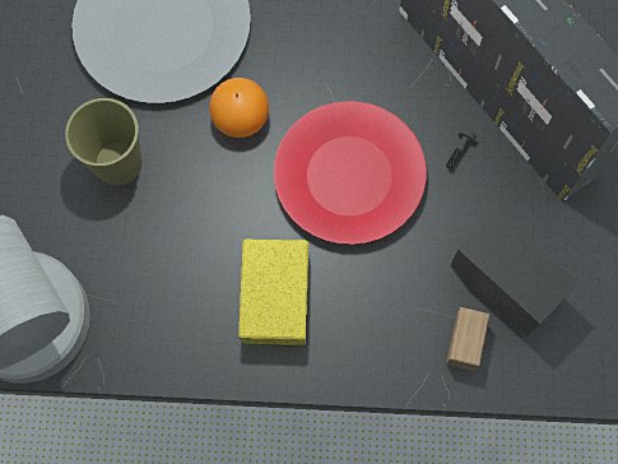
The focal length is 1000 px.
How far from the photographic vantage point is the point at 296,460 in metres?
1.919

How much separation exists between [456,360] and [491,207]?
0.180 m

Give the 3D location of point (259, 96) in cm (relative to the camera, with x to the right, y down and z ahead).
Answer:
(-5.3, -14.4, 106.3)

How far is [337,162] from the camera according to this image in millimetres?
1090

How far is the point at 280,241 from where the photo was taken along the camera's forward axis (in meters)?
1.027

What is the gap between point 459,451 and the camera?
1922 mm

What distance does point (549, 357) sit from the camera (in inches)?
40.50

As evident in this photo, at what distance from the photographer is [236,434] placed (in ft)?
6.348

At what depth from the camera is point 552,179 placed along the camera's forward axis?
41.90 inches

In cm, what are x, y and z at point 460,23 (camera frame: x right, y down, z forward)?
(15.4, -21.2, 102.9)

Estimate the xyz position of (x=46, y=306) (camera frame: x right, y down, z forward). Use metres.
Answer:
(-0.238, 0.068, 0.901)

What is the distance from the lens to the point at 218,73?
3.645 ft

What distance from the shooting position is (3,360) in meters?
0.933
